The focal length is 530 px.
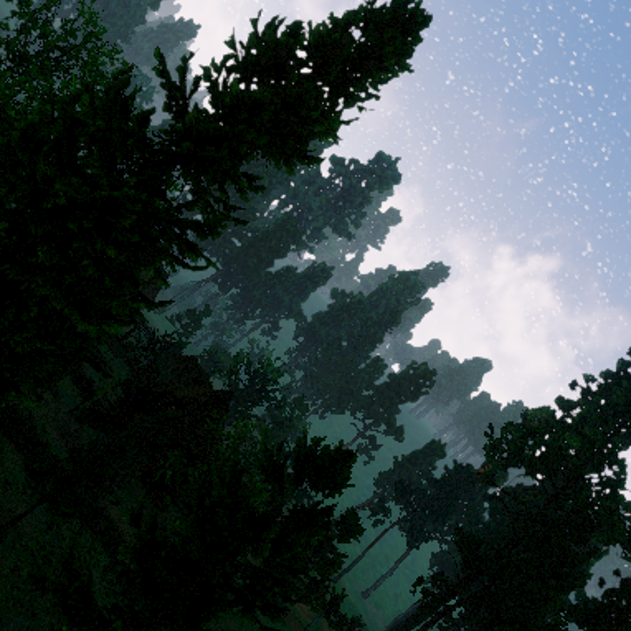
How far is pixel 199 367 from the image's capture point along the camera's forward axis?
196 feet

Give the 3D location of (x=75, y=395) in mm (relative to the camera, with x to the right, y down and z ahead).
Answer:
(-17473, 5461, 42347)

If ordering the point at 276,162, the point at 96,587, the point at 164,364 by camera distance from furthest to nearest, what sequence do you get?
1. the point at 164,364
2. the point at 96,587
3. the point at 276,162

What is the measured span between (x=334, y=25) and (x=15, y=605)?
82.6ft

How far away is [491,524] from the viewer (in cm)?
7739

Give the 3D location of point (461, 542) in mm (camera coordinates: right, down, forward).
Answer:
(16467, 24383, 60721)

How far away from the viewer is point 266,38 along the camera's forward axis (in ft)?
49.8

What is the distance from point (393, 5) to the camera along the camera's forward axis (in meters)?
15.8

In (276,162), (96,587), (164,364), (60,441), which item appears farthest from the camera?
(164,364)

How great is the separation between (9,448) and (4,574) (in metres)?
7.18

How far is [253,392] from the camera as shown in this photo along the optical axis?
72.9m

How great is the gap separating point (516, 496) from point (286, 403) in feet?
106

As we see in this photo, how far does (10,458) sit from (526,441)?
5077 cm

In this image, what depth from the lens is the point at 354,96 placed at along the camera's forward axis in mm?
16699

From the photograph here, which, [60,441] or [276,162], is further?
[60,441]

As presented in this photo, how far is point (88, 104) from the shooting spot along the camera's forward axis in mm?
13993

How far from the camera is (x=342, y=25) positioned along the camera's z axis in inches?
623

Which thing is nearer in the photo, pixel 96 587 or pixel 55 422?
pixel 96 587

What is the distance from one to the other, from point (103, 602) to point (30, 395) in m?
12.8

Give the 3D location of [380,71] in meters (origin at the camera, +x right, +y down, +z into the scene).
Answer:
(2.15, -7.98, 16.14)

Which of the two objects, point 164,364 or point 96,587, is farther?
point 164,364

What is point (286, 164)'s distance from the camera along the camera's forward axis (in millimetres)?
15658

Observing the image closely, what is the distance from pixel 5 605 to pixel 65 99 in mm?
19570
